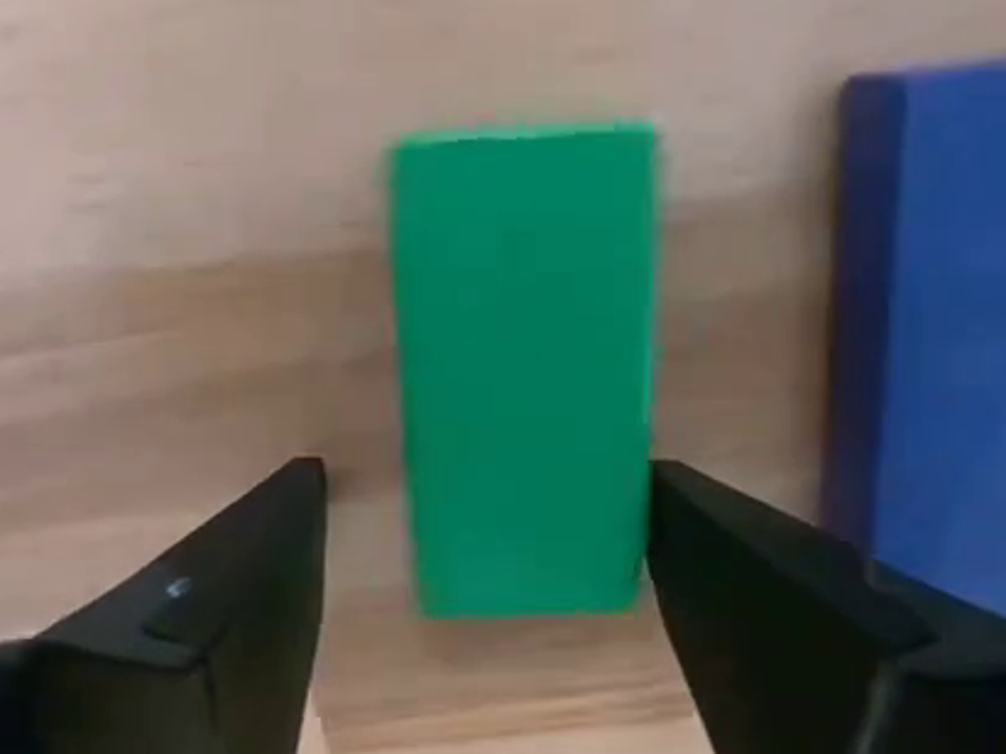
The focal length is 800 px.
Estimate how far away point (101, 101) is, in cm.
9.6
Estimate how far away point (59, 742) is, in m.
0.039
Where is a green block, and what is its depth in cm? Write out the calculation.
Location: (522, 368)
Edge pixels: (401, 376), (653, 367)
Size in pixels = √((653 − 401)² + (376 − 367)²) = 252 px
Actual size ≈ 2.9 cm
Depth = focal length × actual size ÷ size in pixels = 800 × 2.9 ÷ 252 = 9.2 cm
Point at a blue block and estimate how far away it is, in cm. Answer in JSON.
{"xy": [970, 334], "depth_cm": 9.0}
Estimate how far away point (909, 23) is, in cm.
9.1
